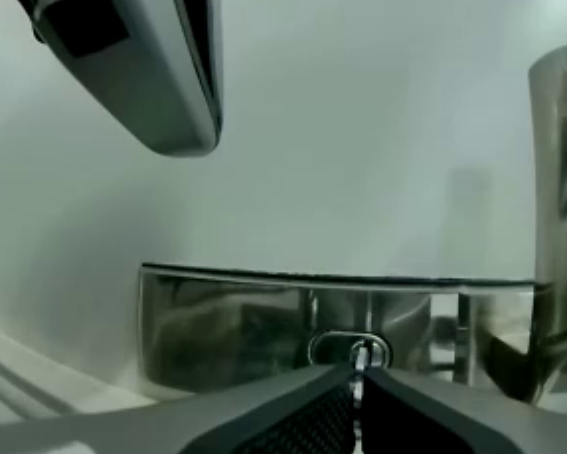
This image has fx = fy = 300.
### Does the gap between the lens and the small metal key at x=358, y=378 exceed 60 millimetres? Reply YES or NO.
YES

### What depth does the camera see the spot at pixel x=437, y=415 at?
64 millimetres or so.

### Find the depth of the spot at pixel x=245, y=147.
It's 169 millimetres away.

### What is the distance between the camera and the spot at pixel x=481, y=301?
I'd say 111 millimetres.

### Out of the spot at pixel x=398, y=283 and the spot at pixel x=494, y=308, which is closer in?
Closer: the spot at pixel x=494, y=308

